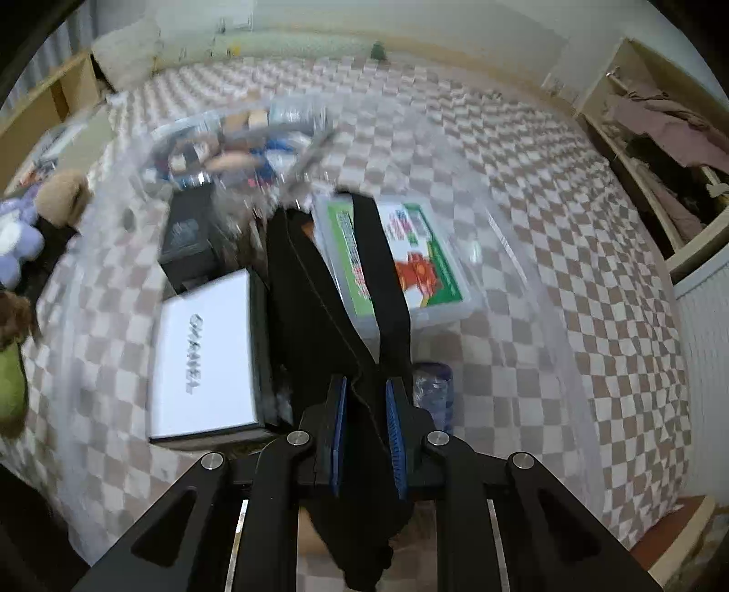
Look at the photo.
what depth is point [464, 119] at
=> Around 556 mm
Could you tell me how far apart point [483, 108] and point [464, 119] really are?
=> Around 145 mm
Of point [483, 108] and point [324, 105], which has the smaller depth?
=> Point [324, 105]
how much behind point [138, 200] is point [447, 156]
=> Around 120 mm
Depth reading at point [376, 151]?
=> Around 448 mm
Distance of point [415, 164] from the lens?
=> Around 447 mm
